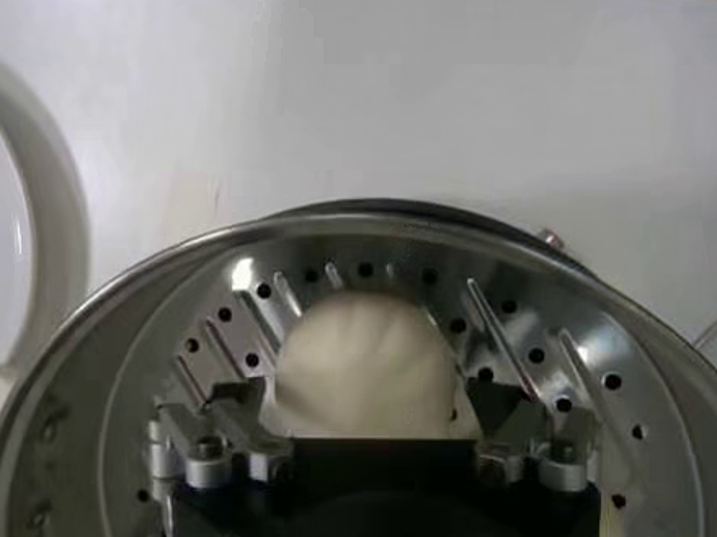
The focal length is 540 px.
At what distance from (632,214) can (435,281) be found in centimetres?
19.3

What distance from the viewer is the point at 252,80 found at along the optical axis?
0.371 m

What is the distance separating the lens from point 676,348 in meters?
0.153

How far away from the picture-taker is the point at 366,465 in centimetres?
15.8

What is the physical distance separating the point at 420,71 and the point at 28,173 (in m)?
0.308

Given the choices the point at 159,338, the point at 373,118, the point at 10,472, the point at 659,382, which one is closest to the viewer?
the point at 10,472

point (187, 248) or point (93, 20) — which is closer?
point (187, 248)

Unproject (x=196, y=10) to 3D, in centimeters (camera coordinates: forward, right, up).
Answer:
(36.7, -11.3, 18.1)

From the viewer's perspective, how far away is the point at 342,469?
154 mm

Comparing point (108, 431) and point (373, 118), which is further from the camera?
point (373, 118)

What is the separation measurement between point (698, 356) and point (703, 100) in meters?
0.257

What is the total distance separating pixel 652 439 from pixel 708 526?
3.9 cm

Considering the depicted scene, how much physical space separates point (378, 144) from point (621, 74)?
6.32 inches

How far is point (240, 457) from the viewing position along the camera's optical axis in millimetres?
152

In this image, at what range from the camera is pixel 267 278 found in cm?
24.2

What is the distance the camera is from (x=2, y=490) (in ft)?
0.646

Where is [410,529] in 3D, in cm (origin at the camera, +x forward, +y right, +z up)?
(12.8, 1.2, -6.2)

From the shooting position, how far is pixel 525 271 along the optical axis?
0.218 m

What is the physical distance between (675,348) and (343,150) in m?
0.261

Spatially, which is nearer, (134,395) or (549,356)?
(549,356)

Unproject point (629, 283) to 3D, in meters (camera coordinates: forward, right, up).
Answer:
(0.360, 0.180, -0.010)

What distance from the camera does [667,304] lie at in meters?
0.360

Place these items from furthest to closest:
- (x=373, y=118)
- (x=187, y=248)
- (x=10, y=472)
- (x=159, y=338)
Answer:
(x=373, y=118) → (x=159, y=338) → (x=10, y=472) → (x=187, y=248)
